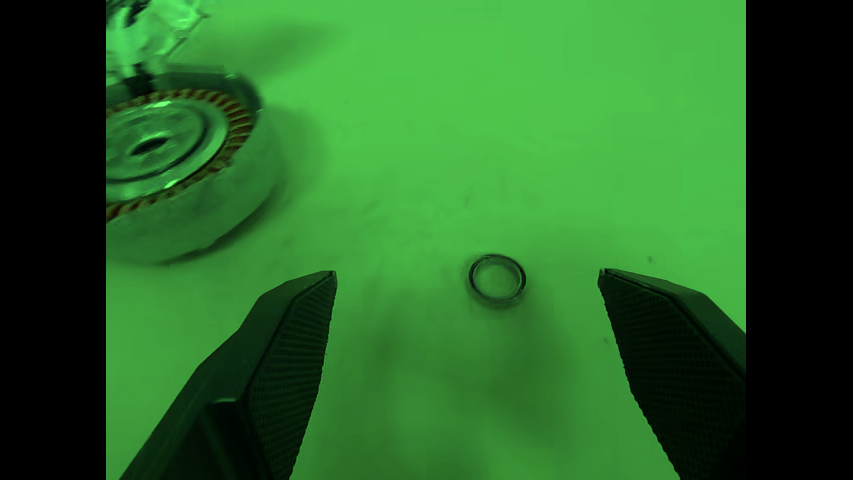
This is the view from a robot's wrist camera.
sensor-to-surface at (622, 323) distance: 9.1 centimeters
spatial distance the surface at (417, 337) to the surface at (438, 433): 2.9 centimeters
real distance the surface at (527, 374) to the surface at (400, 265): 5.6 centimeters
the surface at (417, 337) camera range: 12.5 centimeters
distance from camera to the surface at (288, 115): 19.8 centimeters
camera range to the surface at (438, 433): 10.6 centimeters
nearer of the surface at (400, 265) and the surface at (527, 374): the surface at (527, 374)
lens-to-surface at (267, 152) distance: 15.6 centimeters
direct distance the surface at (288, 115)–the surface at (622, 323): 17.6 centimeters
